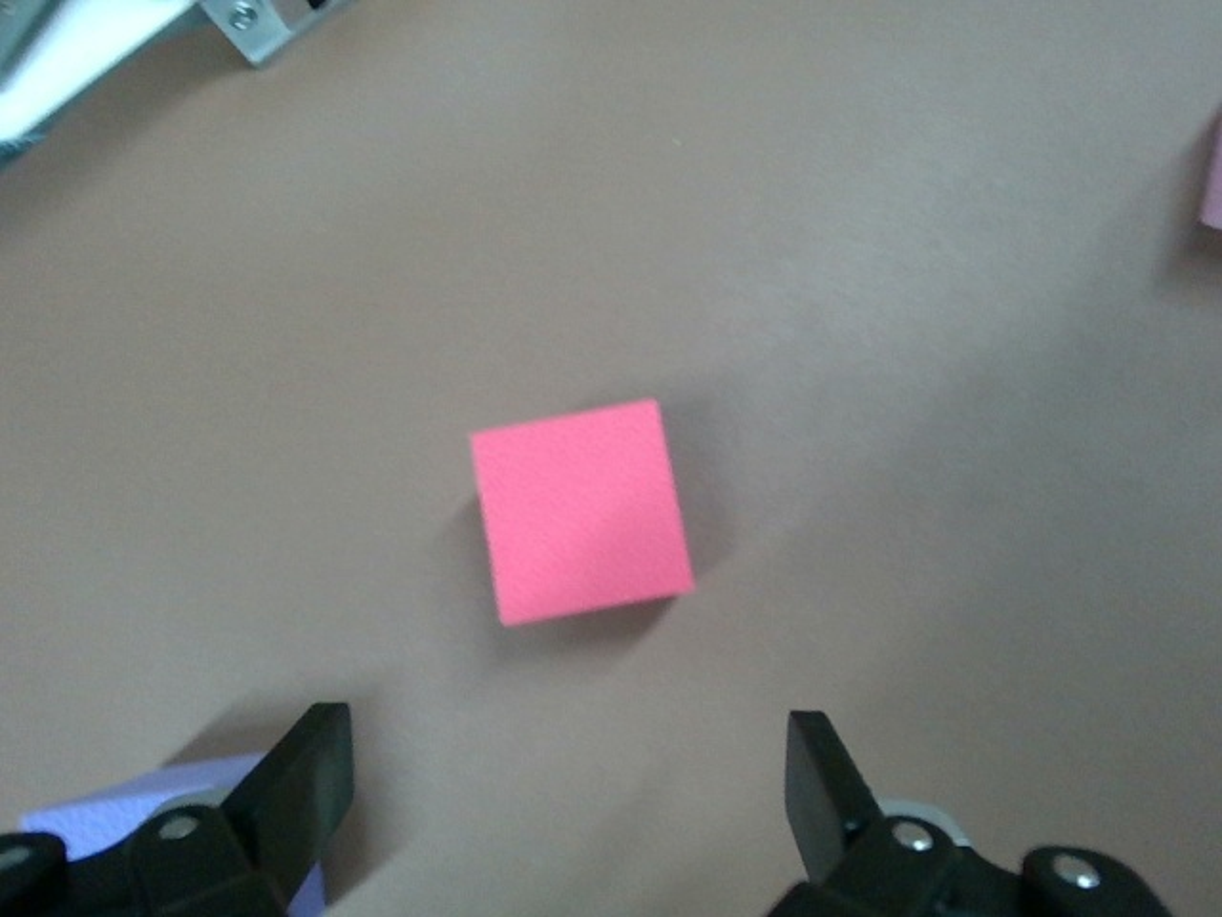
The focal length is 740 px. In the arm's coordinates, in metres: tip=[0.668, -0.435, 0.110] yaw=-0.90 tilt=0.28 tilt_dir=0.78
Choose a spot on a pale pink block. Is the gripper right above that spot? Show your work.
Pale pink block: pixel (583, 524)
Going straight down, the gripper lands at: (600, 691)
Gap right in the image ~ -0.001 m
Gap up in the image ~ 0.055 m
Image right, in the arm's axes = (cos(yaw), sin(yaw)) = (cos(-0.90), sin(-0.90)) = (0.622, -0.783)
Image up, in the arm's axes = (-sin(yaw), cos(yaw)) = (0.783, 0.622)
Move = gap right * image right + gap up * image up = -0.001 * (0.622, -0.783) + 0.055 * (0.783, 0.622) = (0.042, 0.035) m
Target = tip + move = (0.668, -0.435) + (0.042, 0.035) = (0.710, -0.400) m
Distance to move = sqrt(0.042**2 + 0.035**2) = 0.055 m
Lined up (within 0.02 m)? 0.055 >= 0.02, so no
